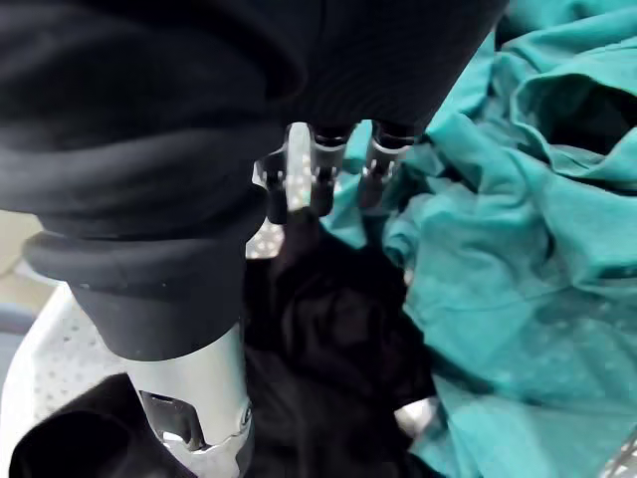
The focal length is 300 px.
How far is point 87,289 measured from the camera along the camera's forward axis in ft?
0.178

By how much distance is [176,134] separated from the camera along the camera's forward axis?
0.042 meters

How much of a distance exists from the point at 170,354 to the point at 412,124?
0.256 ft

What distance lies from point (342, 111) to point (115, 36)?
0.045 m

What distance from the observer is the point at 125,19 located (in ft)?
0.103

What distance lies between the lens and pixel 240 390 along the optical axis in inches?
3.26

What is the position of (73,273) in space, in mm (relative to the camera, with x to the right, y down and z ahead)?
(-40, 4, 51)

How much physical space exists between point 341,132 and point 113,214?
82 mm

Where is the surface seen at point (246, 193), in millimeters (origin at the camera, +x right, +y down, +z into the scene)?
(-12, -11, 58)

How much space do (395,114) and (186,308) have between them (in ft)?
0.204

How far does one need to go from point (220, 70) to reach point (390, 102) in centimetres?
4.0

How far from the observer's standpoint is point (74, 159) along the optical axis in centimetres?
4.0

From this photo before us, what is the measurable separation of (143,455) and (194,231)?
0.520 feet

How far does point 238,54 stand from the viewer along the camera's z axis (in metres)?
0.040

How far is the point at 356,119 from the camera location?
0.070 meters

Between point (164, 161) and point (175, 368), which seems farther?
point (175, 368)

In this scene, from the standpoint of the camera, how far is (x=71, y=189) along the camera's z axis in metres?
0.041

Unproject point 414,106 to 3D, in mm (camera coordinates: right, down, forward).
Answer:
(23, -33, 67)

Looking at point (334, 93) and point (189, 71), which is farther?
point (334, 93)

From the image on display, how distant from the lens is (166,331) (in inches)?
2.40

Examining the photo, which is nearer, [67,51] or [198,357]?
[67,51]
